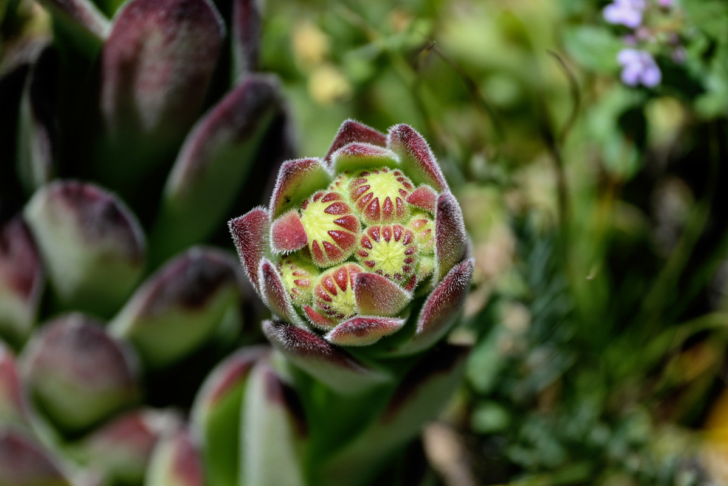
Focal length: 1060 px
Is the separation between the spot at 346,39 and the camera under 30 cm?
yes
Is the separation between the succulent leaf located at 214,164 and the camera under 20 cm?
yes
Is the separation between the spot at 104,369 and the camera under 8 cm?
no
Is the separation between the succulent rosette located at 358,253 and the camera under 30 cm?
yes
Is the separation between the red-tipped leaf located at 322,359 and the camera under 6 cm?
no
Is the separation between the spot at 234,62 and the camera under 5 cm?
no
